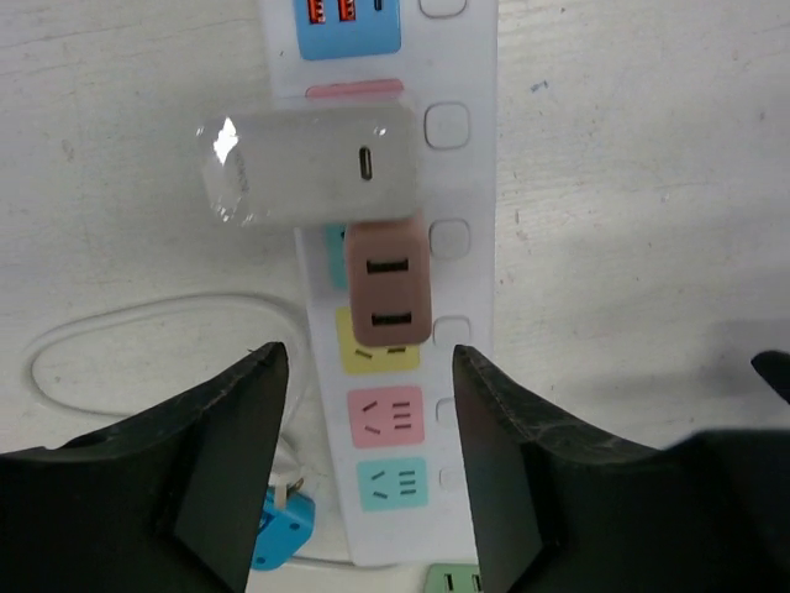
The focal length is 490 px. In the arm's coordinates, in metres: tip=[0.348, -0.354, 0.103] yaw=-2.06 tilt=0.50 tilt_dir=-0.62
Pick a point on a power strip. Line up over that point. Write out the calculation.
Power strip: at (399, 470)
Going straight down, the gripper lands at: (367, 344)
Error right in the image ≈ 0.015 m
Error up in the image ≈ -0.095 m
Image right, in the arm's axes = (cos(yaw), sin(yaw)) = (cos(-2.06), sin(-2.06)) = (-0.470, -0.883)
Image up, in the arm's axes = (-sin(yaw), cos(yaw)) = (0.883, -0.470)
Move = error right × image right + error up × image up = 0.015 × (-0.470, -0.883) + (-0.095) × (0.883, -0.470) = (-0.091, 0.031) m
Goal = tip + move = (0.348, -0.354) + (-0.091, 0.031) = (0.257, -0.323) m
Length of the move = √((-0.091)² + 0.031²) = 0.096 m
Lined up before the move (within 0.02 m)? 0.096 ≥ 0.02, so no
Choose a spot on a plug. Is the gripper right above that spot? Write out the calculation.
Plug: at (286, 528)
Going straight down, the gripper lands at: (367, 344)
Error right in the image ≈ -0.047 m
Error up in the image ≈ -0.151 m
Image right, in the arm's axes = (cos(yaw), sin(yaw)) = (cos(-2.06), sin(-2.06)) = (-0.470, -0.883)
Image up, in the arm's axes = (-sin(yaw), cos(yaw)) = (0.883, -0.470)
Move = error right × image right + error up × image up = -0.047 × (-0.470, -0.883) + (-0.151) × (0.883, -0.470) = (-0.111, 0.112) m
Goal = tip + move = (0.348, -0.354) + (-0.111, 0.112) = (0.237, -0.242) m
Length of the move = √((-0.111)² + 0.112²) = 0.158 m
Lined up (within 0.02 m)? 0.158 ≥ 0.02, so no
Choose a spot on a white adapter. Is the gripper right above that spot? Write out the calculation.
White adapter: at (311, 161)
Going straight down, the gripper lands at: (367, 344)
Error right in the image ≈ -0.012 m
Error up in the image ≈ 0.059 m
Image right, in the arm's axes = (cos(yaw), sin(yaw)) = (cos(-2.06), sin(-2.06)) = (-0.470, -0.883)
Image up, in the arm's axes = (-sin(yaw), cos(yaw)) = (0.883, -0.470)
Move = error right × image right + error up × image up = -0.012 × (-0.470, -0.883) + 0.059 × (0.883, -0.470) = (0.058, -0.017) m
Goal = tip + move = (0.348, -0.354) + (0.058, -0.017) = (0.406, -0.371) m
Length of the move = √(0.058² + (-0.017)²) = 0.060 m
Lined up (within 0.02 m)? 0.060 ≥ 0.02, so no
